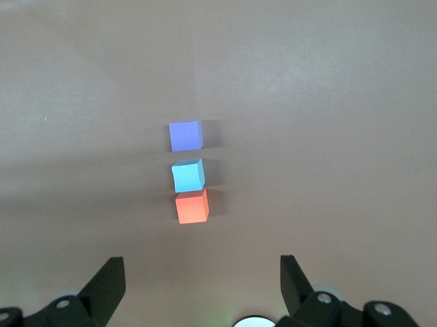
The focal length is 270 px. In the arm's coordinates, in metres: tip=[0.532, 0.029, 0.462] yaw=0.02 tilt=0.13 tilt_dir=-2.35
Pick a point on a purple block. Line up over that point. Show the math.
Purple block: at (186, 135)
Where the gripper would land: (232, 149)
Gap right in the picture ≈ -0.093 m
Gap up in the picture ≈ 0.038 m
Picture right, in the arm's axes = (cos(yaw), sin(yaw)) = (cos(0.02), sin(0.02)) = (1.000, 0.020)
Picture up, in the arm's axes = (-sin(yaw), cos(yaw)) = (-0.020, 1.000)
Move = gap right × picture right + gap up × picture up = -0.093 × (1.000, 0.020) + 0.038 × (-0.020, 1.000) = (-0.094, 0.036) m
Target = tip + move = (0.532, 0.029) + (-0.094, 0.036) = (0.438, 0.065) m
Distance to move = √((-0.094)² + 0.036²) = 0.101 m
Lined up already (within 0.02 m)? 0.101 ≥ 0.02, so no
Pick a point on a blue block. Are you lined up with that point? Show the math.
Blue block: at (187, 174)
Where the gripper would land: (232, 149)
Gap right in the picture ≈ -0.093 m
Gap up in the picture ≈ -0.046 m
Picture right, in the arm's axes = (cos(yaw), sin(yaw)) = (cos(0.02), sin(0.02)) = (1.000, 0.020)
Picture up, in the arm's axes = (-sin(yaw), cos(yaw)) = (-0.020, 1.000)
Move = gap right × picture right + gap up × picture up = -0.093 × (1.000, 0.020) + (-0.046) × (-0.020, 1.000) = (-0.092, -0.048) m
Target = tip + move = (0.532, 0.029) + (-0.092, -0.048) = (0.440, -0.019) m
Distance to move = √((-0.092)² + (-0.048)²) = 0.104 m
Lined up (within 0.02 m)? 0.104 ≥ 0.02, so no
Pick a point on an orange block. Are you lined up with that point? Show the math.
Orange block: at (192, 207)
Where the gripper would land: (232, 149)
Gap right in the picture ≈ -0.087 m
Gap up in the picture ≈ -0.122 m
Picture right, in the arm's axes = (cos(yaw), sin(yaw)) = (cos(0.02), sin(0.02)) = (1.000, 0.020)
Picture up, in the arm's axes = (-sin(yaw), cos(yaw)) = (-0.020, 1.000)
Move = gap right × picture right + gap up × picture up = -0.087 × (1.000, 0.020) + (-0.122) × (-0.020, 1.000) = (-0.085, -0.124) m
Target = tip + move = (0.532, 0.029) + (-0.085, -0.124) = (0.447, -0.095) m
Distance to move = √((-0.085)² + (-0.124)²) = 0.150 m
Lined up (within 0.02 m)? 0.150 ≥ 0.02, so no
